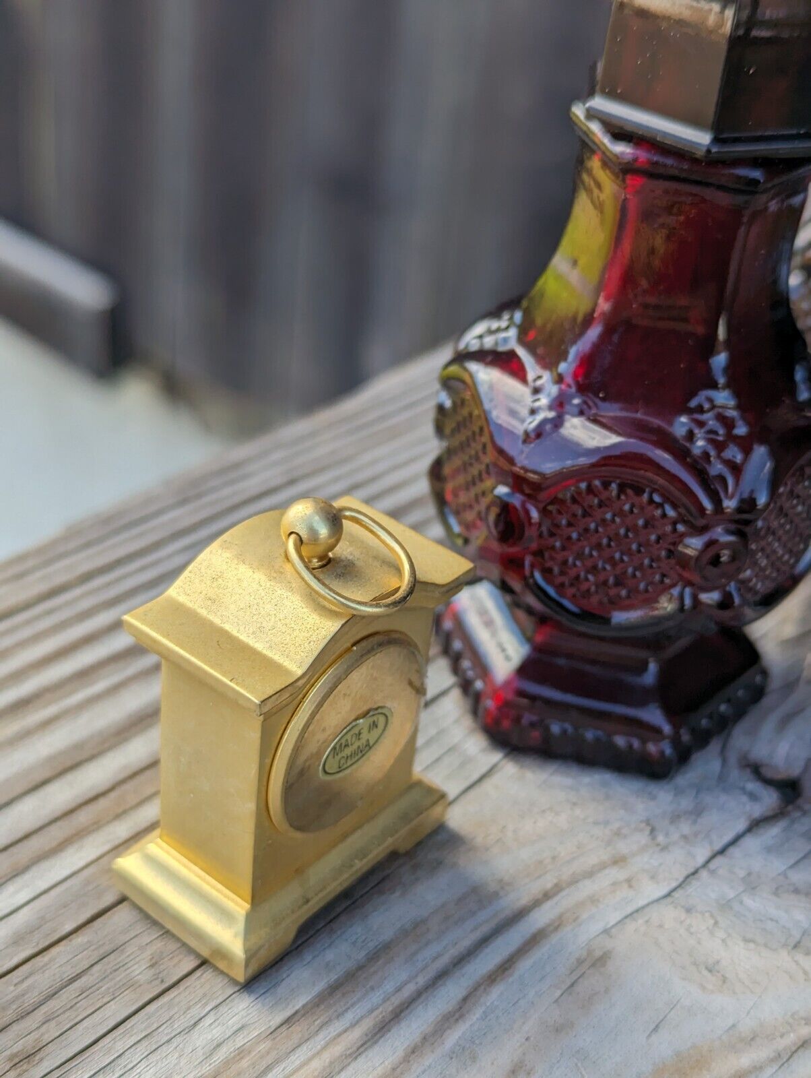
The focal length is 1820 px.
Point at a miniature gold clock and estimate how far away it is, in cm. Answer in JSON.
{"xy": [288, 725], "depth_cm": 22.4}
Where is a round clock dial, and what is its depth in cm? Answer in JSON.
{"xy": [345, 734], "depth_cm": 23.5}
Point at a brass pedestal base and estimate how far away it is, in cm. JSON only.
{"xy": [281, 909], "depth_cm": 23.8}
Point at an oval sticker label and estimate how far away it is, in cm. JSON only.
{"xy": [355, 742], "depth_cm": 23.9}
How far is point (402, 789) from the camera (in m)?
0.26
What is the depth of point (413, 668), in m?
0.24
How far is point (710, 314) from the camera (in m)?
0.24
